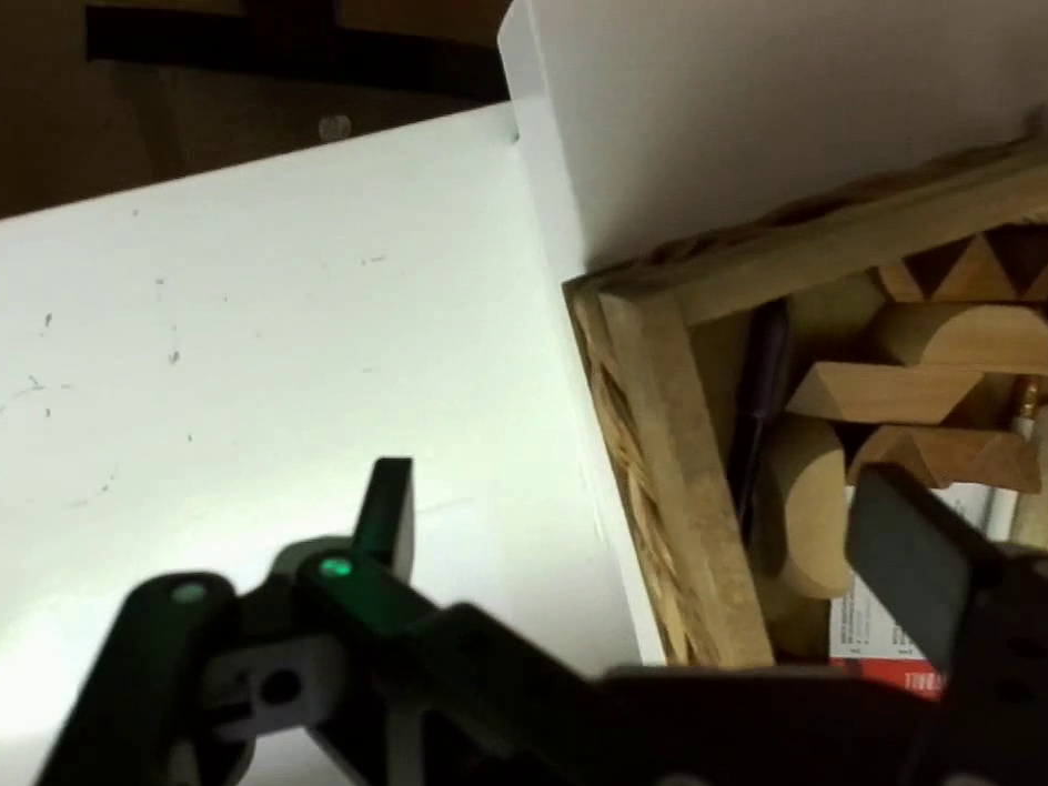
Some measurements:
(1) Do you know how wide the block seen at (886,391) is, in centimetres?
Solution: 2.1 cm
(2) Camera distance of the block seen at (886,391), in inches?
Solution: 11.5 in
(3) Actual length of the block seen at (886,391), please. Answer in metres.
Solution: 0.061 m
